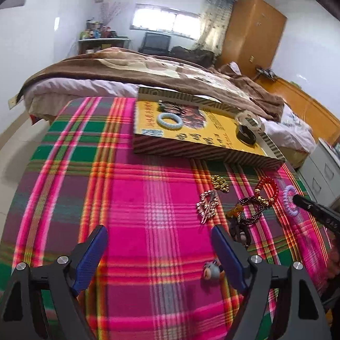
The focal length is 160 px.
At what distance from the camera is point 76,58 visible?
621mm

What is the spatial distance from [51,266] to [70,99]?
2.274ft

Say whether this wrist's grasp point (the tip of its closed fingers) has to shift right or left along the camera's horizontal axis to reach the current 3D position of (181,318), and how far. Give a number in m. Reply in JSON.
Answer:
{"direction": "right", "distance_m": 0.021}

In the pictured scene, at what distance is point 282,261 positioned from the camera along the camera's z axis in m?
0.161

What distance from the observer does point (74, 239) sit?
0.127 metres

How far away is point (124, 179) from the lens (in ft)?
0.648

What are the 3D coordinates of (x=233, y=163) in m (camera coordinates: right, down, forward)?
(0.117, -0.013, 0.281)

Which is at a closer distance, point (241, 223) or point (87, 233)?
point (87, 233)

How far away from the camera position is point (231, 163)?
0.919ft

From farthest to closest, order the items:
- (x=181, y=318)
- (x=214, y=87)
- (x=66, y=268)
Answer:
1. (x=214, y=87)
2. (x=181, y=318)
3. (x=66, y=268)

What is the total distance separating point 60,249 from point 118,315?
84mm

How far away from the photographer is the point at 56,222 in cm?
13.2

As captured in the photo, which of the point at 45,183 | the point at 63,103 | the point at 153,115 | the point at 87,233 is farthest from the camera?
the point at 63,103

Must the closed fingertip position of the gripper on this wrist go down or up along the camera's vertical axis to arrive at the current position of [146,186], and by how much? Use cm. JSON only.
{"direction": "up", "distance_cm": 2.5}

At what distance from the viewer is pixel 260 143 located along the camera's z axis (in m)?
0.383

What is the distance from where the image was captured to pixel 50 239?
117 millimetres

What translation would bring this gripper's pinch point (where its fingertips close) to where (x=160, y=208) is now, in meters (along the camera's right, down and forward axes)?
(-0.004, -0.001, 0.054)

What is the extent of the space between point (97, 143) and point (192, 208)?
172 mm

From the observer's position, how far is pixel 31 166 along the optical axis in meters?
0.168

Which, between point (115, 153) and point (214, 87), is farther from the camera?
point (214, 87)

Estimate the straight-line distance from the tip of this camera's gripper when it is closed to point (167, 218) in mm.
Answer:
47

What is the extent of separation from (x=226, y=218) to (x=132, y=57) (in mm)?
1304

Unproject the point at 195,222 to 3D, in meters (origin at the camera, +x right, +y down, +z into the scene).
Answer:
(0.030, 0.061, 0.178)

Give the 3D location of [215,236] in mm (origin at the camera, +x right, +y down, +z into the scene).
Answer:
(32, 46, 102)

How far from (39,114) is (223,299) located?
0.858 meters

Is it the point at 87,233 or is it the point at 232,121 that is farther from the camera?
the point at 232,121

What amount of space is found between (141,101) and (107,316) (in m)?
0.415
